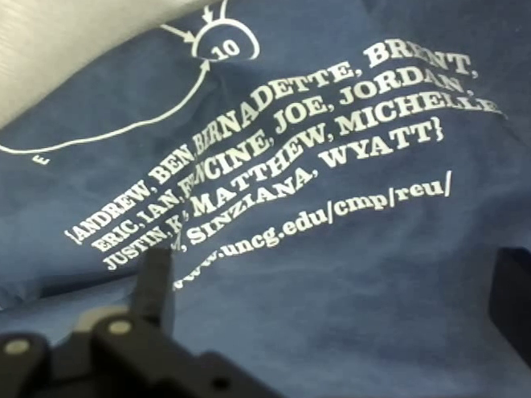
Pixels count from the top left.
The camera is 24.6cm above the table.
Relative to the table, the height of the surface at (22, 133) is 1.5cm.
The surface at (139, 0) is 0.0cm above the table.
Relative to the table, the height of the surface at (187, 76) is 1.7cm.
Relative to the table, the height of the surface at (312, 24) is 1.7cm.
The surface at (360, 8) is 1.7cm above the table.
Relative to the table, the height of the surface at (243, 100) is 1.8cm.
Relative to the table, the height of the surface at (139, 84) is 1.5cm.
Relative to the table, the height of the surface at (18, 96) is 0.0cm.
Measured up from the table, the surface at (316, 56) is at 1.5cm.
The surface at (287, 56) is 1.7cm above the table.
